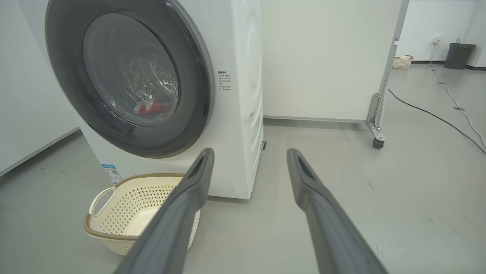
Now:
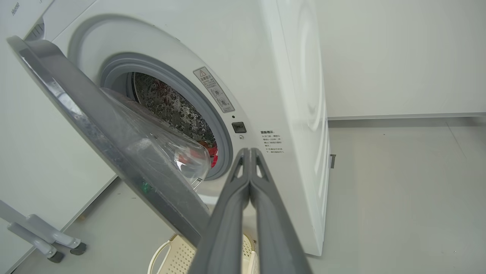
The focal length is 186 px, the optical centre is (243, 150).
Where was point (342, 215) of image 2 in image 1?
[267, 177]
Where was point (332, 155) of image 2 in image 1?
[264, 141]
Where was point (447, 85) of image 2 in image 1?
[339, 97]
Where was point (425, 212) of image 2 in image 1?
[320, 175]
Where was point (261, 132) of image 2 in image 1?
[218, 72]
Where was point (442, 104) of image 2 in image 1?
[337, 112]
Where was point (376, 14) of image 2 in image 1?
[299, 41]
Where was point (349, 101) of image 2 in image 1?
[279, 102]
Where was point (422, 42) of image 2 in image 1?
[325, 66]
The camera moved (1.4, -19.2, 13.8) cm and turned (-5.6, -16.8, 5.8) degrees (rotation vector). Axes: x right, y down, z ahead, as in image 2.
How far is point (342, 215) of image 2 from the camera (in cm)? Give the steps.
Match in image 1: (267, 177)
Lens distortion: small
Without the rotation = (267, 177) rotated by (5.6, 16.8, -5.8) degrees = (328, 154)
Parallax in y = 154 - 215 = -61 px
Pixels from centre = 154 - 150 = 4 px
Depth = (focal length · move down - pixels from centre · move ahead) / parallax = (186 · (-19.2) - 4 · 13.8) / (-61) = (-3571.2 - 55.2) / (-61) = -3626.4 / (-61) = 59.4 cm
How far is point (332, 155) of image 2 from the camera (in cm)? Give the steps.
Match in image 1: (264, 141)
Lens distortion: small
Without the rotation = (264, 141) rotated by (5.6, 16.8, -5.8) degrees = (321, 116)
Parallax in y = 116 - 155 = -39 px
Pixels from centre = 116 - 150 = -34 px
Depth = (focal length · move down - pixels from centre · move ahead) / parallax = (186 · (-19.2) - (-34) · 13.8) / (-39) = (-3571.2 - (-469.2)) / (-39) = -3102 / (-39) = 79.5 cm
